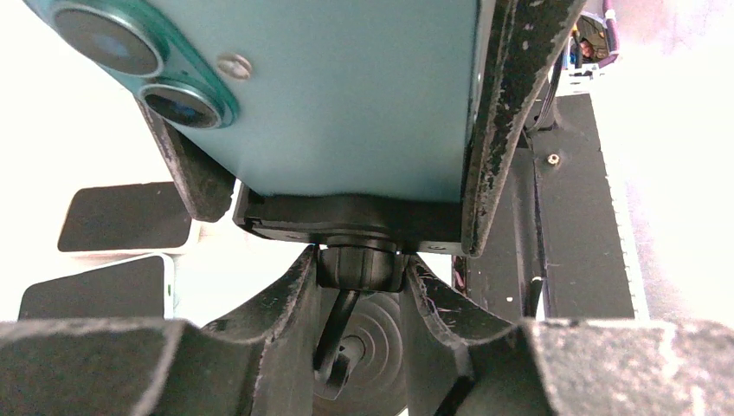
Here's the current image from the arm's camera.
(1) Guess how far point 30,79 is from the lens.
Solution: 488 millimetres.
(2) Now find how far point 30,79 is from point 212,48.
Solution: 610 millimetres.
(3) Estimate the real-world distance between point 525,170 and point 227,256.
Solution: 281 millimetres.
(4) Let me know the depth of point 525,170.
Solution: 327 millimetres.
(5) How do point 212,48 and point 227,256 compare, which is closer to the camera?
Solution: Point 212,48.
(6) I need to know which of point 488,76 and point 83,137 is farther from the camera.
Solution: Point 83,137.
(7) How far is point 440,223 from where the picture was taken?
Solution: 116 millimetres.
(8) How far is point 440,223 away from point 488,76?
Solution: 55 millimetres.
